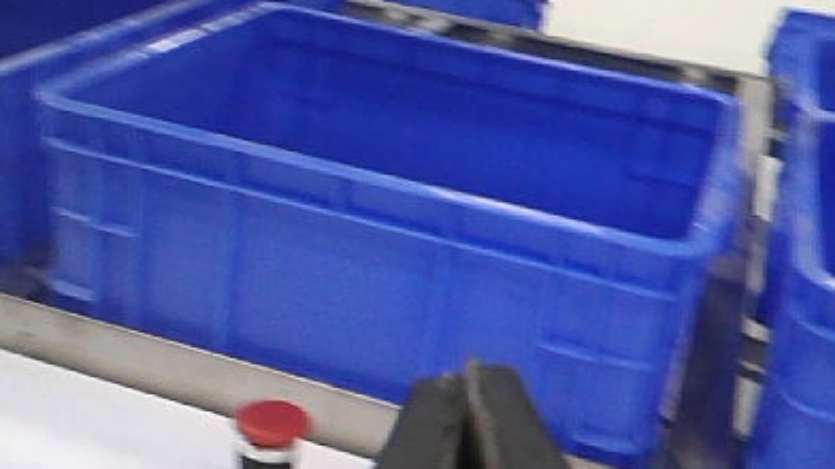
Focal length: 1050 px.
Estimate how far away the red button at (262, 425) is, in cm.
51.0
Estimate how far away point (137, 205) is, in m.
0.658
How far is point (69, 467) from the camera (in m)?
0.585
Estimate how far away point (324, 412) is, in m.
0.653
